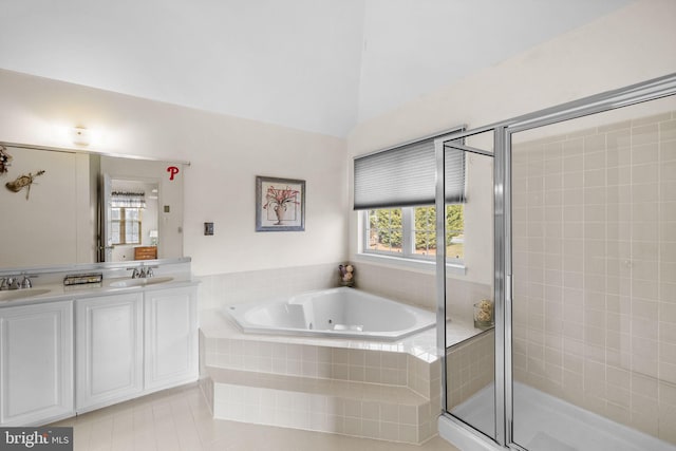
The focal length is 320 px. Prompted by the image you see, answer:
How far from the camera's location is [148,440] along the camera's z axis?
6.02 ft

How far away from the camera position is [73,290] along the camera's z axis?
2100 mm

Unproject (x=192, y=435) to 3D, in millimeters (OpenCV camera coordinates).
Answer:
(-860, 1244, 1879)

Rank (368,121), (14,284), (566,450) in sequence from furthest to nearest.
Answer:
1. (368,121)
2. (14,284)
3. (566,450)

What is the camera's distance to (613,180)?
1.69 meters

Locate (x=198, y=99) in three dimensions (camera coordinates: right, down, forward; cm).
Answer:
(-121, -108, 273)

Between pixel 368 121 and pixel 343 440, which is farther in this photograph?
pixel 368 121

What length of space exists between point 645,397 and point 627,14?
2025mm

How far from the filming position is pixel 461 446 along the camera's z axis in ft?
5.87

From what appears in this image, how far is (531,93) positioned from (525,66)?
0.67 ft

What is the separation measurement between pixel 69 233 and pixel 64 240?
0.17 ft

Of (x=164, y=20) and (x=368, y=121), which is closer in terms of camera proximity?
(x=164, y=20)

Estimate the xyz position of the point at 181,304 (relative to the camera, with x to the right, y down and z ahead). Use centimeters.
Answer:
(-119, 60, 240)

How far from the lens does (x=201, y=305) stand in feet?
9.30

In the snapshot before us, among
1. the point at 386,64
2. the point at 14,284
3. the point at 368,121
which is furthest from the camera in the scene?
the point at 368,121

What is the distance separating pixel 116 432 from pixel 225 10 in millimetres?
2847

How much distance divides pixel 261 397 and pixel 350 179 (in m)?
2.48

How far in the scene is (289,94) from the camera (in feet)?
9.96

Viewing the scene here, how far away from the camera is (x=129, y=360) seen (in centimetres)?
219

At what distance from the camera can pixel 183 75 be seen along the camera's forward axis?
2.55 m

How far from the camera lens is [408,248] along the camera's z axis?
3197 millimetres

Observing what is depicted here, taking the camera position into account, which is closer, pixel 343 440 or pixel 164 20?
pixel 343 440

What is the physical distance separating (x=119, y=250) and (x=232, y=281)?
0.94m
